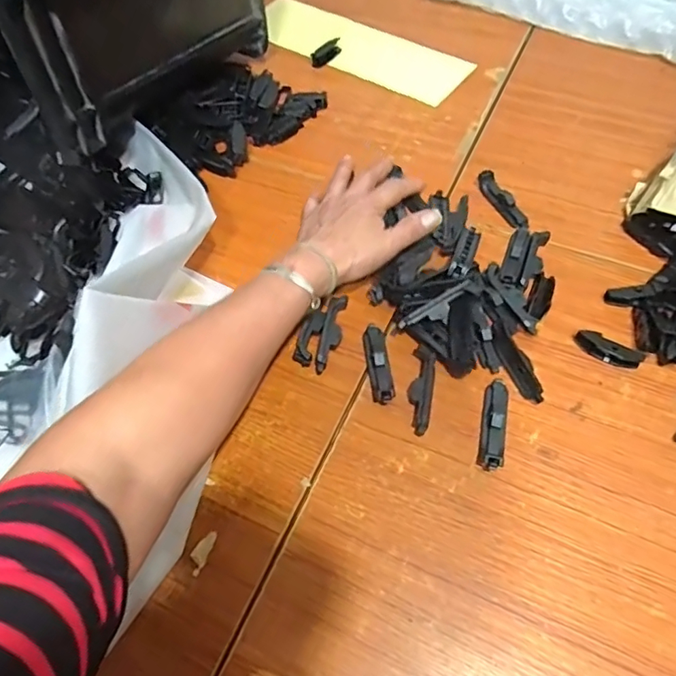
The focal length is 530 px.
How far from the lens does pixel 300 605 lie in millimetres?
358

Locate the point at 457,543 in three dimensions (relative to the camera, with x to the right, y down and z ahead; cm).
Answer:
(8.5, 14.6, 37.3)

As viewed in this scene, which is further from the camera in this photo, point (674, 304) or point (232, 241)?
point (232, 241)

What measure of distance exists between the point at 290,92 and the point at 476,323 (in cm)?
38.9

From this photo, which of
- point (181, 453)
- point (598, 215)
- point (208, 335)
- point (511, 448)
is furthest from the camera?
point (598, 215)

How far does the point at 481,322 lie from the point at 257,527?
24.4 cm

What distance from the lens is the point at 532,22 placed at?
2.233 ft

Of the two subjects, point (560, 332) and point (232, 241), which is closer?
point (560, 332)

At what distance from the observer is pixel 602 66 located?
0.63 m

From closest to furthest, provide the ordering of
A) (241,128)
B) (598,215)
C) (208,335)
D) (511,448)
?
(208,335) < (511,448) < (598,215) < (241,128)

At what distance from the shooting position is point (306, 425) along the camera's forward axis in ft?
1.40

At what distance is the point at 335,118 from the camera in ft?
2.03

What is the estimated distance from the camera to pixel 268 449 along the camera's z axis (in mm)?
419

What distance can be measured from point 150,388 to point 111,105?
1.163 feet

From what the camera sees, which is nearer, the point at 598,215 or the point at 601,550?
the point at 601,550

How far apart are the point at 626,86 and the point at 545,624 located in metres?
0.58

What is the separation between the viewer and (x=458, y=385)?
436 mm

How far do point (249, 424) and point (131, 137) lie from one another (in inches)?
14.70

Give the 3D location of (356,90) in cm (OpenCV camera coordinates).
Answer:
(2.2, -30.5, 64.9)

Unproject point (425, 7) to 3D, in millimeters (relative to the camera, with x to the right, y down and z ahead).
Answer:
(123, -464, 738)

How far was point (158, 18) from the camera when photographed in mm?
533

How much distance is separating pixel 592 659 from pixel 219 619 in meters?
0.24

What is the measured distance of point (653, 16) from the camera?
603 millimetres
